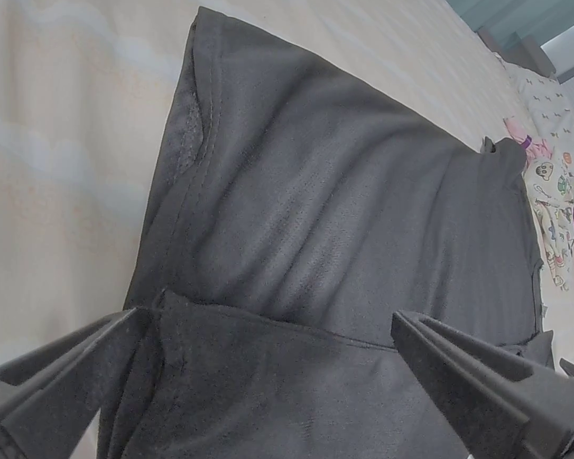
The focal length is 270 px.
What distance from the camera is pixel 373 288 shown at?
0.527 feet

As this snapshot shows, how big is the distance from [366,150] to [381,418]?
0.560 ft

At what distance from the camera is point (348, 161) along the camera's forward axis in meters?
0.171

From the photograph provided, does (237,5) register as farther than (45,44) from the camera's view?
Yes

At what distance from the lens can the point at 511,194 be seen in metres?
0.382

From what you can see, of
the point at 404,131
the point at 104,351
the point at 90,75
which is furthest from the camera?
the point at 404,131

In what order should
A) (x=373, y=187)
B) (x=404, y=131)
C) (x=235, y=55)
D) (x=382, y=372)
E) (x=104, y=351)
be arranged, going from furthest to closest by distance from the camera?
(x=404, y=131) → (x=373, y=187) → (x=382, y=372) → (x=235, y=55) → (x=104, y=351)

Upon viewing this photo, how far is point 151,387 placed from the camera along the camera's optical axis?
3.53 inches

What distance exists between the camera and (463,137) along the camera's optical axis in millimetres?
331

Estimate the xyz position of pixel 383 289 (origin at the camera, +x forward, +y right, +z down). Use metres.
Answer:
(0.165, 0.059, 0.037)

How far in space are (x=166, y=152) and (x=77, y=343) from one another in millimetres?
84

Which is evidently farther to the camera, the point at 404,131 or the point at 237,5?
the point at 404,131

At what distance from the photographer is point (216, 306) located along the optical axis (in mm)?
108

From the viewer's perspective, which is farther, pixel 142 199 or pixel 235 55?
pixel 235 55

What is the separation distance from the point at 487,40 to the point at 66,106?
195.0 cm

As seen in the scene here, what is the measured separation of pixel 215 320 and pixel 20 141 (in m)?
0.109

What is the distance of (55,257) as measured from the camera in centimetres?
8.2

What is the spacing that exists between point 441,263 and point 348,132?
12.8 centimetres

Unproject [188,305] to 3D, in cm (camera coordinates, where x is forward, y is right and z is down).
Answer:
(10.3, -3.8, 3.0)

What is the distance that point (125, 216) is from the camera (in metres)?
0.100

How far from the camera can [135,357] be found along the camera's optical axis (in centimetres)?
8.9

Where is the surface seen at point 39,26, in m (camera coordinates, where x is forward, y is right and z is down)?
(0.082, -0.126, -0.099)

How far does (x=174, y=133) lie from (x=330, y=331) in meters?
0.123
